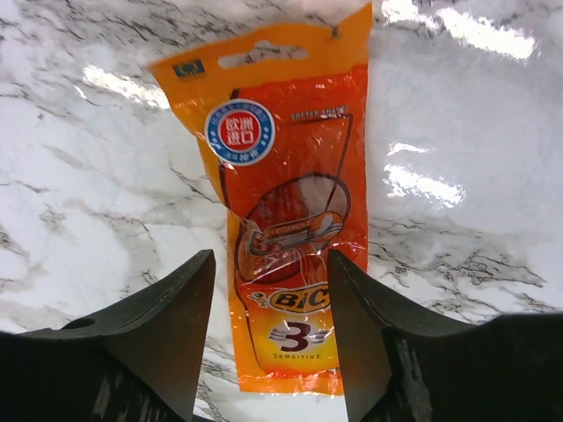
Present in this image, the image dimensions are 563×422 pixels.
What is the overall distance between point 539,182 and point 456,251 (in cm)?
4.4

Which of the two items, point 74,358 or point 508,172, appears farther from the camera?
point 508,172

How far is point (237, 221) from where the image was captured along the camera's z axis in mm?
140

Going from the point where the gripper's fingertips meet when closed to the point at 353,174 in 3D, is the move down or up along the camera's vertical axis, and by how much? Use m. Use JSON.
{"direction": "up", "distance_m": 0.035}

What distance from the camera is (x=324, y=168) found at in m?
0.131

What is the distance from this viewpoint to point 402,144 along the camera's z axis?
0.463 ft

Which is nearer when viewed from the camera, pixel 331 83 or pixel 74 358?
pixel 74 358

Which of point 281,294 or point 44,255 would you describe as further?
point 44,255

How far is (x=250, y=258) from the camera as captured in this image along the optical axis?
0.147 meters

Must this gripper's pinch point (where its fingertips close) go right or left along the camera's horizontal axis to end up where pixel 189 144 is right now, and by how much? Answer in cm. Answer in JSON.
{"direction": "left", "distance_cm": 3.6}

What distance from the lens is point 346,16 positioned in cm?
12.2

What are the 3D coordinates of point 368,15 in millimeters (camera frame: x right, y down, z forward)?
(30, -69, 120)

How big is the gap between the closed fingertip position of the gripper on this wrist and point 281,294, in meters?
0.018

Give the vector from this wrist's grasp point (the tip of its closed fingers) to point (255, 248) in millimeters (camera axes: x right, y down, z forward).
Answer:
(-6, -5, -5)

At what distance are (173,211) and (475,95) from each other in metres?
0.142

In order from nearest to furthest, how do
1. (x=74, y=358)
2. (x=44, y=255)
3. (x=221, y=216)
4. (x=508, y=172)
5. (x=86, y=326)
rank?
(x=74, y=358), (x=86, y=326), (x=508, y=172), (x=221, y=216), (x=44, y=255)

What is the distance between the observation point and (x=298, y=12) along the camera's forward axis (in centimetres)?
12.3

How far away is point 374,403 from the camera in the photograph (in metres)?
0.076

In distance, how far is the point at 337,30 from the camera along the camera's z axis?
123 mm

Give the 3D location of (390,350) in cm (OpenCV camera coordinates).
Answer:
(1.9, 2.5, 6.3)

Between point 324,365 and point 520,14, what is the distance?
0.540ft

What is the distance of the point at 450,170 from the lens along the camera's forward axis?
0.471ft

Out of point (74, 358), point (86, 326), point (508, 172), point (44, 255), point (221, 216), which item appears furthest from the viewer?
point (44, 255)

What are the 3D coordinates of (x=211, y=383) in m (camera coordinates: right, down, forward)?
(-0.051, 0.120, 0.240)

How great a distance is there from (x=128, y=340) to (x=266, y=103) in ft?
0.284

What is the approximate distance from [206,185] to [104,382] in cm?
11.2

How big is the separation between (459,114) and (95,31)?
147 millimetres
